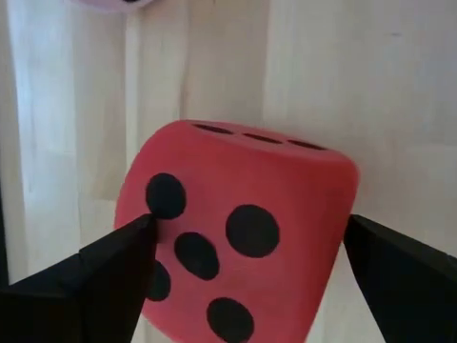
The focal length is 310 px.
Query: Distance of the red die located at (247, 191) from the lens?
Result: around 94 millimetres
Query: Give the vertical distance between the gripper's pointing direction and the red die located at (247, 191) in the hand-mounted camera view.
Result: 19 millimetres up
